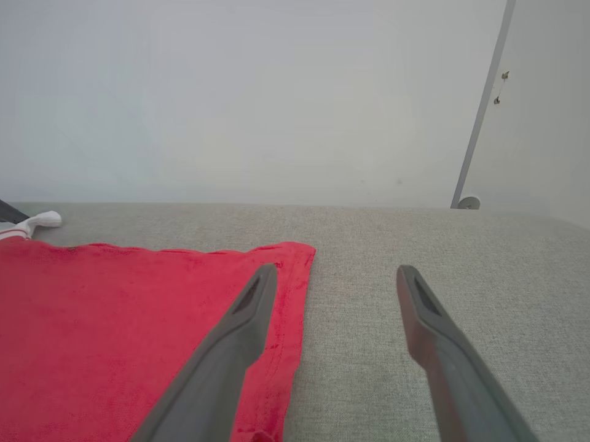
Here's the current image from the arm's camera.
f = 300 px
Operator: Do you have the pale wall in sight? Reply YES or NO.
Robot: YES
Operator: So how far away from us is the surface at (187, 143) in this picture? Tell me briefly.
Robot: Close to 521 millimetres.
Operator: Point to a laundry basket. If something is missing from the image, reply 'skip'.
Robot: skip
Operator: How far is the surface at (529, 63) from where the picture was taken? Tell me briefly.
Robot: I'd say 440 millimetres.
